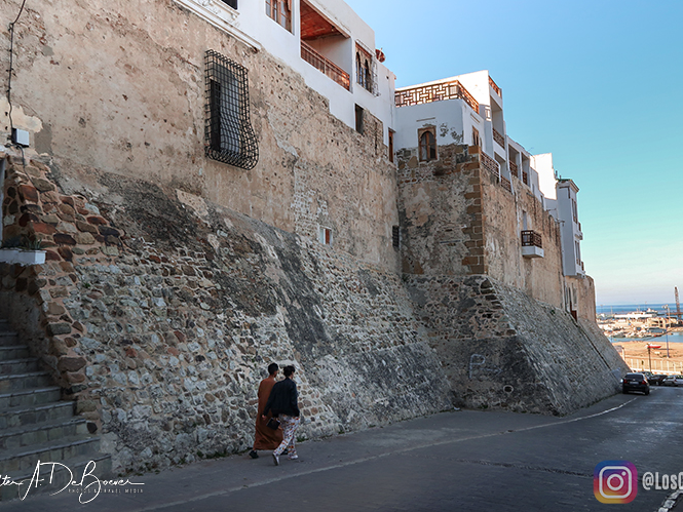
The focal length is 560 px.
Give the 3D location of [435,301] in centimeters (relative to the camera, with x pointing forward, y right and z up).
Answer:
(1876, 316, -151)

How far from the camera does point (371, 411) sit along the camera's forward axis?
41.1ft

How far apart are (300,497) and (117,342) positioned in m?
3.43

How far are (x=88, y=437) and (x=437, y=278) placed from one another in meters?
13.9

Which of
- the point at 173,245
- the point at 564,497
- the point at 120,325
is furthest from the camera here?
the point at 173,245

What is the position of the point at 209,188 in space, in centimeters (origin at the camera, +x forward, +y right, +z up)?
(1180, -277, 142)

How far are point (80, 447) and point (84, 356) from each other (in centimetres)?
127

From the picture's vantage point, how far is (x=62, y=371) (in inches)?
283

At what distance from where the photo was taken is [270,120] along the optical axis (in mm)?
13865

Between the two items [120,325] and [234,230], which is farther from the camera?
[234,230]

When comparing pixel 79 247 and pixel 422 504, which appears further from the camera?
pixel 79 247

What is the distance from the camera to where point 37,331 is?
7.46 meters

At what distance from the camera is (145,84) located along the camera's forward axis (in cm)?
1063

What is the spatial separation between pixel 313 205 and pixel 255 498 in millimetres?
9949

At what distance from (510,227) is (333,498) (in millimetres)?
18399

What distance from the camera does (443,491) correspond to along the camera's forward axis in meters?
6.69

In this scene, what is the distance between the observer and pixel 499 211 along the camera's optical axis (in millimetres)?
21441

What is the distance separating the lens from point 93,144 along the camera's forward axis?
31.2 ft

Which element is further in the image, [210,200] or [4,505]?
[210,200]

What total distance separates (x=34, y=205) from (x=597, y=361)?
2683 cm

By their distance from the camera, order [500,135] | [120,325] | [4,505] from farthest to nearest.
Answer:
[500,135] > [120,325] > [4,505]

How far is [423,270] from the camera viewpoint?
1946cm

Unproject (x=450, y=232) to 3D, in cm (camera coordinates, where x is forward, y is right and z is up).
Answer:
(1934, 375, 81)
